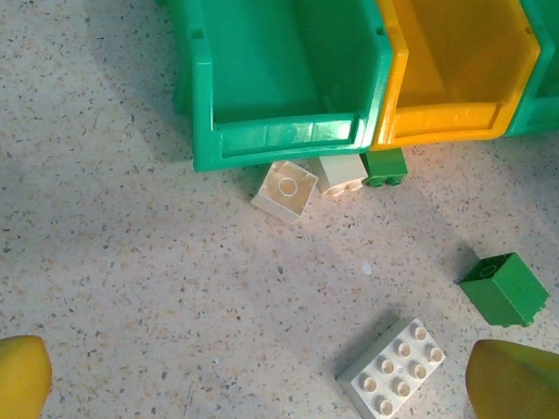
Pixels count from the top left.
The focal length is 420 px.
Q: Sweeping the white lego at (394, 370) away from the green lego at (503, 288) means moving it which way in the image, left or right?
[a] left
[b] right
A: a
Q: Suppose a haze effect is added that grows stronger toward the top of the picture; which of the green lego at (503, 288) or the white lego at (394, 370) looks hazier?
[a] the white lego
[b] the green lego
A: b
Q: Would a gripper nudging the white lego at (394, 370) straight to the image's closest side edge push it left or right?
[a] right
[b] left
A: a
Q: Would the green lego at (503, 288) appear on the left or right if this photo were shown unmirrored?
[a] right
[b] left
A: a
